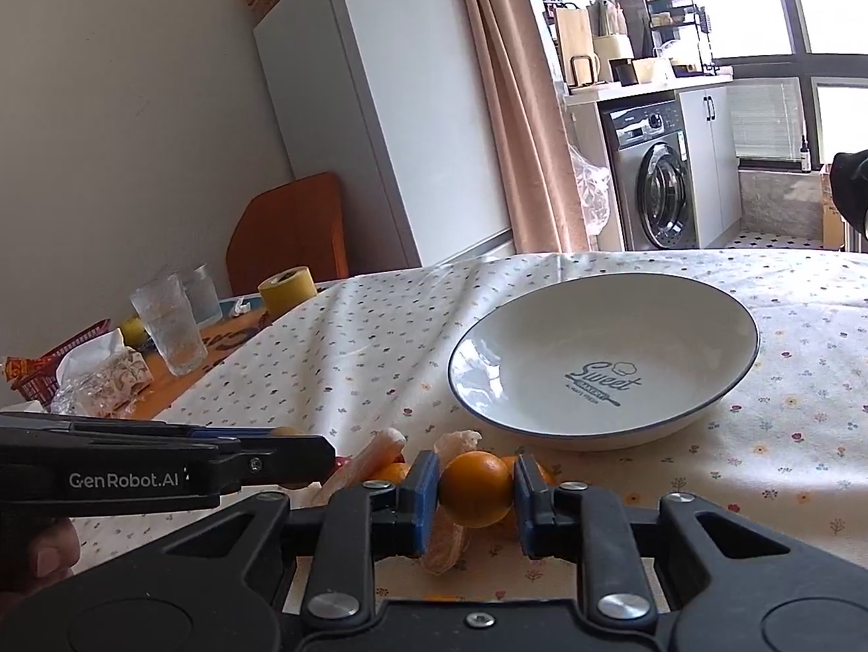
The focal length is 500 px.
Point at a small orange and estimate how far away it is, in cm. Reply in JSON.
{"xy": [474, 482], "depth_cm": 12.4}
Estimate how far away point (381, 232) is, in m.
1.20
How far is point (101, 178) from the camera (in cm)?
102.2
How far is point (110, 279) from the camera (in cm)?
109.9
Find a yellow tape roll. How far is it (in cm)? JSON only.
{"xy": [290, 288], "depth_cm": 64.7}
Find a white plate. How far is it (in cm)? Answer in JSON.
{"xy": [603, 363], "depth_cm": 34.6}
